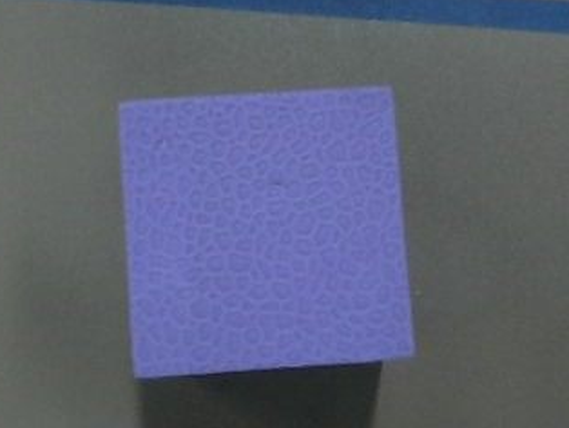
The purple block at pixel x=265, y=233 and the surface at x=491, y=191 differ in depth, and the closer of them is the purple block at pixel x=265, y=233.
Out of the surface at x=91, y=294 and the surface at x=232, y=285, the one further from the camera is the surface at x=91, y=294.
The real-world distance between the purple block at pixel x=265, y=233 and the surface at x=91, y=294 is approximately 78 mm.
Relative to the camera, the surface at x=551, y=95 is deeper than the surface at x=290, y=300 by 67 mm.
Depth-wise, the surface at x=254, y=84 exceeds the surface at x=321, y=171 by 63 mm.
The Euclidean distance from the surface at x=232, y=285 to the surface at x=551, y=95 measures 122 mm.
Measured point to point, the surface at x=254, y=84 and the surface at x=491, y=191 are 75 mm apart.
